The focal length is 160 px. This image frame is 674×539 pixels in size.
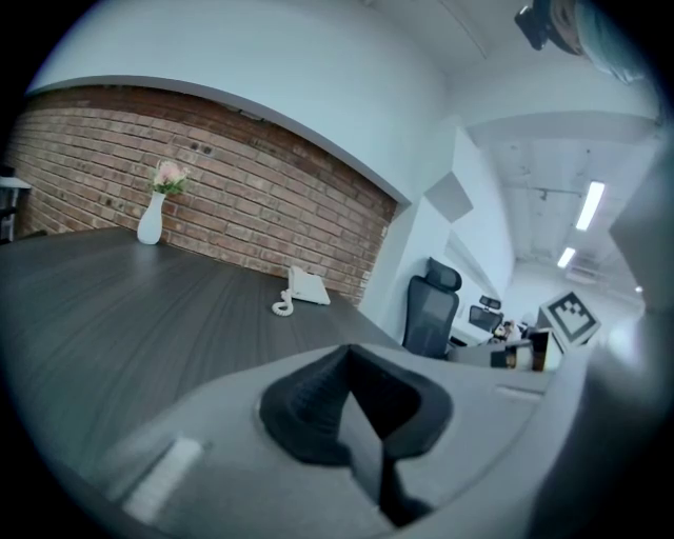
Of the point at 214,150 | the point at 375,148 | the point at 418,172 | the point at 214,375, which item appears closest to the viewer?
the point at 214,375

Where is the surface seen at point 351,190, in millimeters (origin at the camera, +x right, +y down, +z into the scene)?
(56, -453, 860)

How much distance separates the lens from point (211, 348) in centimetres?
21.0

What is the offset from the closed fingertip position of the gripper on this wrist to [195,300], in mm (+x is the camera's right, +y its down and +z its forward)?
(-365, 26, 193)

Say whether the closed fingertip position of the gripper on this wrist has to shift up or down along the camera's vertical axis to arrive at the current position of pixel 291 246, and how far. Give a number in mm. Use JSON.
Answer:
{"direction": "up", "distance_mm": 163}

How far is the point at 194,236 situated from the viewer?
56.1 centimetres

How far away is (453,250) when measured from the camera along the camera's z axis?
1.514 m

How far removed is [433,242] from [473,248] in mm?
863

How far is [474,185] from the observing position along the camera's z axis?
875 mm

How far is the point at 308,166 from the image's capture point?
2.375 feet

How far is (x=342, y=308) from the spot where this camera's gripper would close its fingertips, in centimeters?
60.2

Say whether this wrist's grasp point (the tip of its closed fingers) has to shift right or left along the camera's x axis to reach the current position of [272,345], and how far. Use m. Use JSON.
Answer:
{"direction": "left", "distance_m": 0.152}

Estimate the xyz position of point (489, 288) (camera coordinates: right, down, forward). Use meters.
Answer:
(2.784, 0.393, 2.342)

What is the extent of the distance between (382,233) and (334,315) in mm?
679

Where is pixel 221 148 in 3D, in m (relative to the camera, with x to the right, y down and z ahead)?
(-0.548, -0.548, 0.520)

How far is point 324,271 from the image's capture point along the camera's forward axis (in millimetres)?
905

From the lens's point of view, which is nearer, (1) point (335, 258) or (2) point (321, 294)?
(2) point (321, 294)

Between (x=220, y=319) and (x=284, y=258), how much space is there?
518 mm

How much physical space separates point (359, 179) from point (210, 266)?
88.5 cm

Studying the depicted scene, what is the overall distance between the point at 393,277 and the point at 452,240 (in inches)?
35.50

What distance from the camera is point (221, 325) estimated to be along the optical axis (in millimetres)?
278

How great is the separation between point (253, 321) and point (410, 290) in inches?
31.34

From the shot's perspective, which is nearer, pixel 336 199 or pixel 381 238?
pixel 336 199

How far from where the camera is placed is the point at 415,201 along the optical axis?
897 mm

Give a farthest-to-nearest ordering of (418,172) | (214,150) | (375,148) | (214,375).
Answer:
(418,172), (375,148), (214,150), (214,375)

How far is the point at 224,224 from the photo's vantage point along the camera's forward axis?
619 mm

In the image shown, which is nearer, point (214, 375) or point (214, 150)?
point (214, 375)
